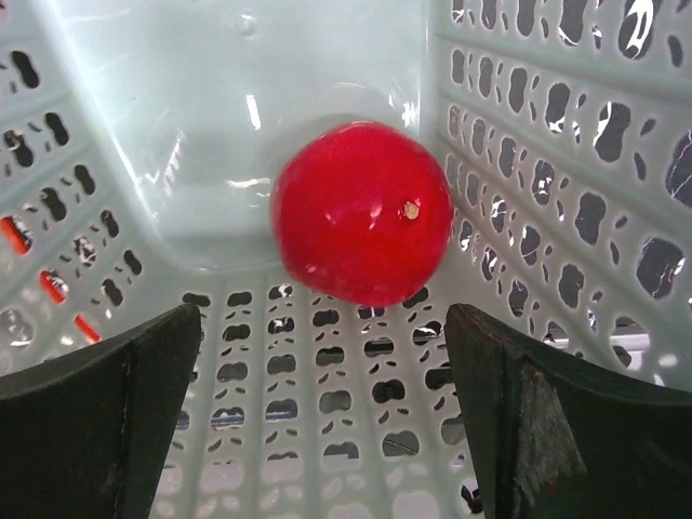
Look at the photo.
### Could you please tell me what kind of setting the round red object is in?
Inside a pale plastic basket

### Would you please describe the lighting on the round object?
The lighting is bright enough to see it clearly, with small shiny reflections on its glossy surface.

### Along the viewing direction, how far away is the spot at [557, 263], in centimeters? Answer in JSON.
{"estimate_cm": 12.8}

### What is the depth value of the spot at [51, 66], in centimeters? Answer in JSON.
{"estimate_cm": 16.3}

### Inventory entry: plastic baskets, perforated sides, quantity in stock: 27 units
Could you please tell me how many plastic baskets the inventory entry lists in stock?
27 units

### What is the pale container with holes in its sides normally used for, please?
Holding or carrying items

### What is the distance between the red fruit at pixel [362, 212] and the basket at pixel [563, 130], measured point to point, in centimeters? Answer in JSON.
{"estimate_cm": 6.8}

